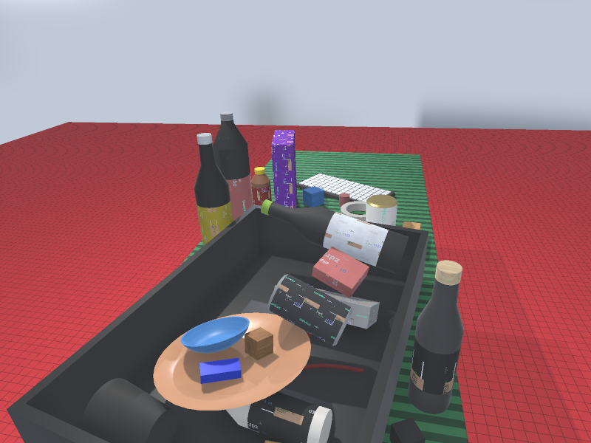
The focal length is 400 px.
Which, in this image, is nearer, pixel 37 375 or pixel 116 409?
pixel 116 409

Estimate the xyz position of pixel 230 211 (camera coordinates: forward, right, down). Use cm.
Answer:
(91.5, -14.7, -2.3)

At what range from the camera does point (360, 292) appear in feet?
2.725

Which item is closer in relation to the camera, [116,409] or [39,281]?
[116,409]

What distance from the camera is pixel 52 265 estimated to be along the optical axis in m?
2.419

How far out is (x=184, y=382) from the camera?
572 mm

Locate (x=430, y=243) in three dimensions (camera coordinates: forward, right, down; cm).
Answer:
(100.0, 33.4, 5.4)

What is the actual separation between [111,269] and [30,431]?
2042 mm

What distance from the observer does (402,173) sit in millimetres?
1436

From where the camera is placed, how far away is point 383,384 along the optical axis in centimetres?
47.9

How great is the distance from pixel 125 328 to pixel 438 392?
0.462m

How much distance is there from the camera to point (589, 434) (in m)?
1.342

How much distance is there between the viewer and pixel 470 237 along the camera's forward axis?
8.300 feet

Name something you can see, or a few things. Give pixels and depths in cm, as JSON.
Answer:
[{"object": "bowl", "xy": [216, 334], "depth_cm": 66.2}, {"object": "bottle", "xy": [343, 234], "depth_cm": 77.5}, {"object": "block", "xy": [258, 343], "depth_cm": 59.6}]

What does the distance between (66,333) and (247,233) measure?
144.3 cm

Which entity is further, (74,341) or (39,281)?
(39,281)

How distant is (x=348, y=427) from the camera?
560 millimetres

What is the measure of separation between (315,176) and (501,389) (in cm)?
106.0
